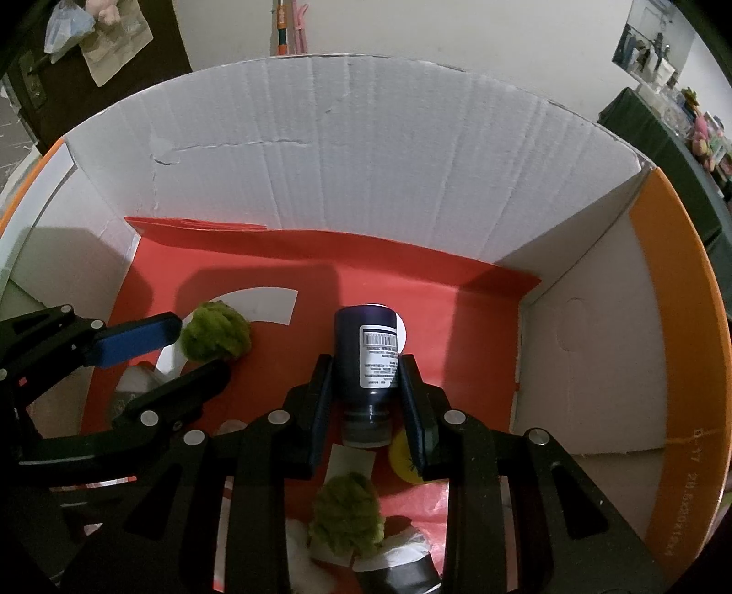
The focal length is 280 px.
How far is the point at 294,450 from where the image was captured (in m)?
0.065

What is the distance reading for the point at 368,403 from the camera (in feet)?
0.332

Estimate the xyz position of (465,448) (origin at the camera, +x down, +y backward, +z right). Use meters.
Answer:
(0.037, -0.060, 0.025)

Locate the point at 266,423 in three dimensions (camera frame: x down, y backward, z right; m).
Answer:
(0.034, -0.068, -0.026)

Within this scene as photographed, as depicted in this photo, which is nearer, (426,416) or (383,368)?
(426,416)

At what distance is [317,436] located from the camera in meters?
0.071

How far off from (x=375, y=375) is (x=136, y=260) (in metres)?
0.184

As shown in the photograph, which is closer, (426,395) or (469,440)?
(469,440)

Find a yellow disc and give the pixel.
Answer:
(405, 461)

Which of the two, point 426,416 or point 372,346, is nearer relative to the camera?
point 426,416

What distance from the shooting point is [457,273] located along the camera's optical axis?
0.146 meters

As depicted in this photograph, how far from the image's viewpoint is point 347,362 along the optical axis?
10.7 centimetres

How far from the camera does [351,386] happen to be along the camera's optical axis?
10.3 centimetres

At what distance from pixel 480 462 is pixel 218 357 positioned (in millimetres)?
119

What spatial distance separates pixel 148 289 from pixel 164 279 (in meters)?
0.015

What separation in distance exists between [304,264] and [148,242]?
0.124m

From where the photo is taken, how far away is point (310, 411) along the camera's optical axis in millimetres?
77

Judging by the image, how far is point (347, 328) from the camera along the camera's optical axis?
0.367ft
